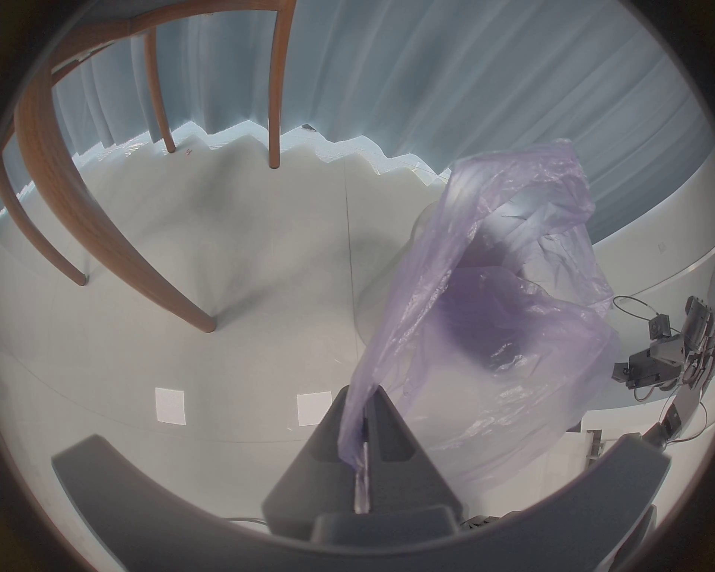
<question>From the viewpoint of this shot, is the spot at x=232, y=146 under 30 inches away?
1) No
2) Yes</question>
<answer>2) Yes</answer>
<question>What's the depth to the spot at x=289, y=252?
1) 8 inches
2) 15 inches
3) 5 inches
4) 11 inches</question>
<answer>2) 15 inches</answer>
<question>Of the spot at x=304, y=375 and the spot at x=356, y=202, is the latter farther from the camera?
1) Yes
2) No</question>
<answer>1) Yes</answer>
<question>What's the z-distance of the spot at x=199, y=337 from the camera?
1) 5 inches
2) 11 inches</question>
<answer>2) 11 inches</answer>
<question>How far is the spot at x=314, y=371 from where the picture was taken?
1) 8 inches
2) 5 inches
3) 13 inches</question>
<answer>3) 13 inches</answer>
<question>quick q: the spot at x=229, y=268 under 22 inches from the cam?
1) No
2) Yes</question>
<answer>2) Yes</answer>
